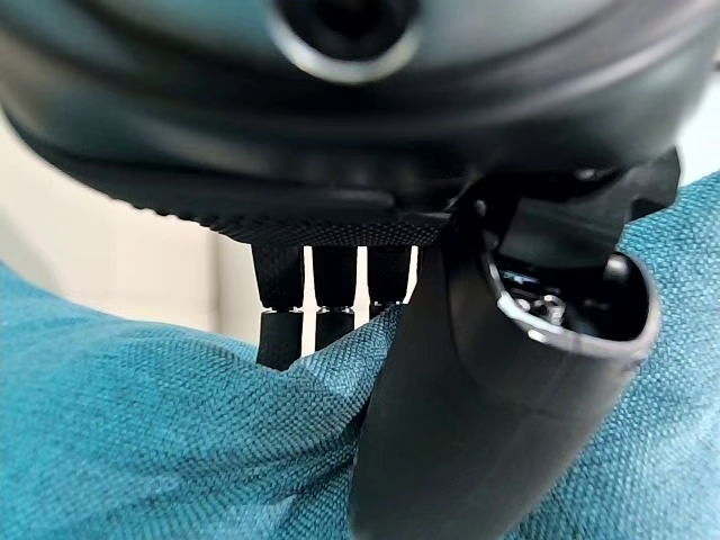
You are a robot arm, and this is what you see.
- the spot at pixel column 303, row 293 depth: 14.1 centimeters
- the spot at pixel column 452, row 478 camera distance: 8.0 centimeters
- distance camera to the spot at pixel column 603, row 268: 6.8 centimeters
